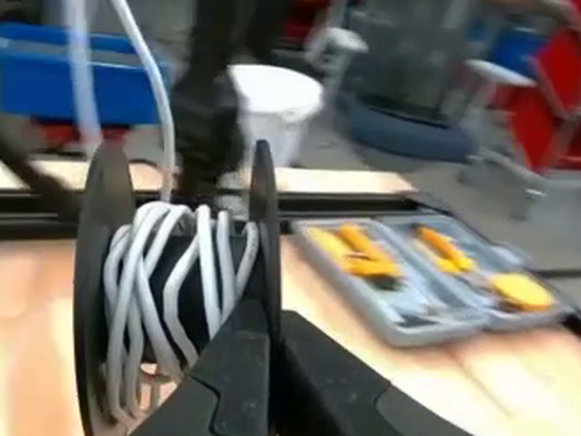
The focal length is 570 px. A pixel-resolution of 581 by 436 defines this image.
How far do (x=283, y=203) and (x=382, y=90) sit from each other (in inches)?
74.87

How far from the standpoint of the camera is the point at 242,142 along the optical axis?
24.33 inches

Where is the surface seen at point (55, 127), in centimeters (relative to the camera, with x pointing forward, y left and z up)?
(197.5, 84.8, 32.6)

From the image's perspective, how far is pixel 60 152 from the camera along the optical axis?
2.011m

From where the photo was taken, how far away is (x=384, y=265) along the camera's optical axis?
63.7cm

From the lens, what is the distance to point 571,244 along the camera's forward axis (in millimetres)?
3030

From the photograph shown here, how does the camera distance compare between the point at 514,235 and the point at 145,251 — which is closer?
the point at 145,251

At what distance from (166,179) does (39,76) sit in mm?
1428

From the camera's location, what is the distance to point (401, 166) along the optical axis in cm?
229.4

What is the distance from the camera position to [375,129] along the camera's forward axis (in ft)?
7.002

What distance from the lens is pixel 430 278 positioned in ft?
2.113

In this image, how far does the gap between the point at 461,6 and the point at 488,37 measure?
86.5 centimetres

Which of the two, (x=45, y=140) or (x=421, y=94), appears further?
(x=421, y=94)

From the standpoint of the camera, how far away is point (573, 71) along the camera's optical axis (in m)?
3.023

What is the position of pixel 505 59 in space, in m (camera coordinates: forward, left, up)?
(3.418, -1.195, 0.895)

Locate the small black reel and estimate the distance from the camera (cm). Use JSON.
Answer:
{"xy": [172, 300], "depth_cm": 11.1}

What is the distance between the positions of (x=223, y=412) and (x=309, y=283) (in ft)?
1.807

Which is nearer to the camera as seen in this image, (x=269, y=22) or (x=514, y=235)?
(x=514, y=235)
